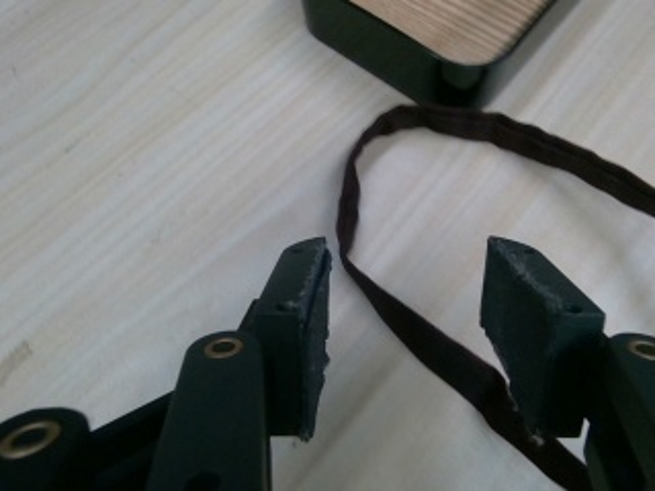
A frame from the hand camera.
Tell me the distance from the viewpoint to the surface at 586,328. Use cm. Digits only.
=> 6.8
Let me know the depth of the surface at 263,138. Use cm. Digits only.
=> 18.3
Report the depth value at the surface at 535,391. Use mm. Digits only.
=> 75
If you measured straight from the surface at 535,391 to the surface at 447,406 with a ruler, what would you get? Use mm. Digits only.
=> 71
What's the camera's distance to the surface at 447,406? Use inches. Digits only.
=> 5.5
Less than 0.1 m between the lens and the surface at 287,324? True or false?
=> True.
